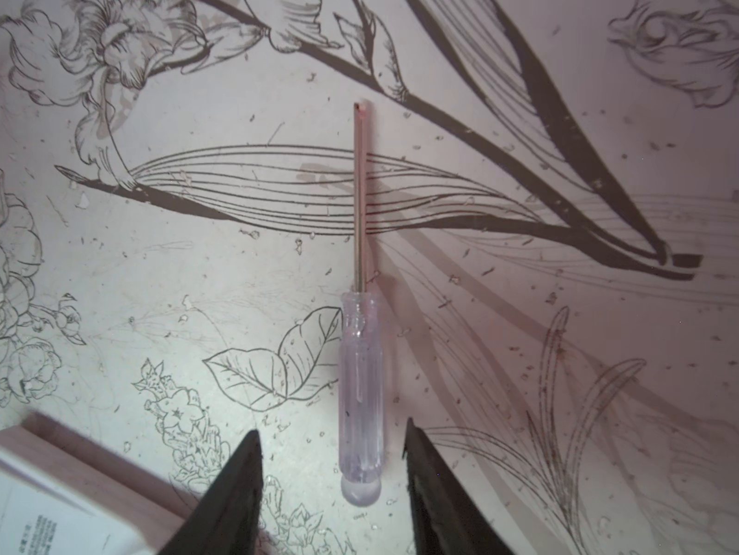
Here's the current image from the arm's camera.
Find the real distance, not the image one, between the screwdriver handle at [360, 384] and point [150, 85]. I need it in centimetres. Roughly is fine. Say it as you would aloud.
Answer: Sixteen centimetres
The screwdriver handle at [360, 384] is less than 7 centimetres from camera, true? (yes/no)
Answer: No
Tell me the distance between the camera and point [492, 447]. I need it in centimetres. Roughly is fine. Say it as you would aloud.
Answer: Thirteen centimetres
